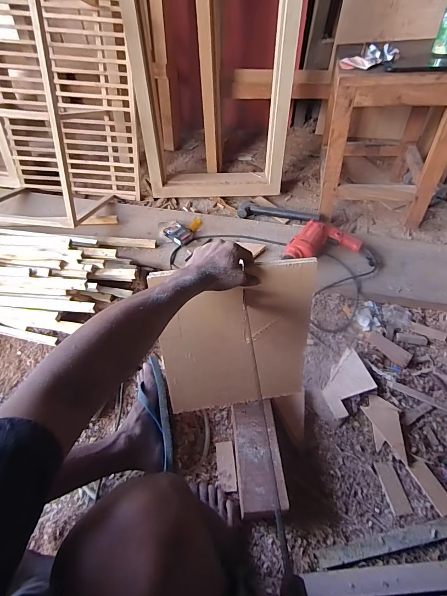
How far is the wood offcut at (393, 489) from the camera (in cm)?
64.9
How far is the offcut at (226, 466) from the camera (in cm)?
66.7
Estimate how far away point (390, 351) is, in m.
0.832
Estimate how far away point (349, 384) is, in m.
0.766
